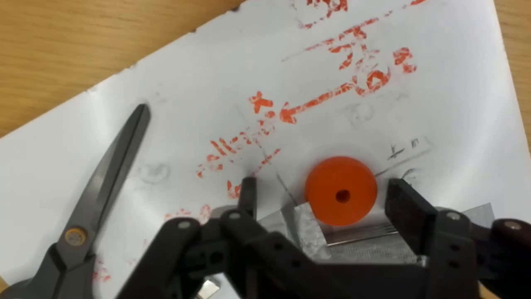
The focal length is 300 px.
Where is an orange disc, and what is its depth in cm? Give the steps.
Pixel: (340, 187)
Opposite edges: (325, 159), (357, 220)
Apparent size = √((357 - 325)² + (220 - 159)²) = 69 px
Real size ≈ 3.6 cm
Depth = focal length × real size / apparent size = 300 × 3.6 / 69 = 15.7 cm
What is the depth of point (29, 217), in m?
0.171
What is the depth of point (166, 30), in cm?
14.7
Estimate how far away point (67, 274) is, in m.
0.171
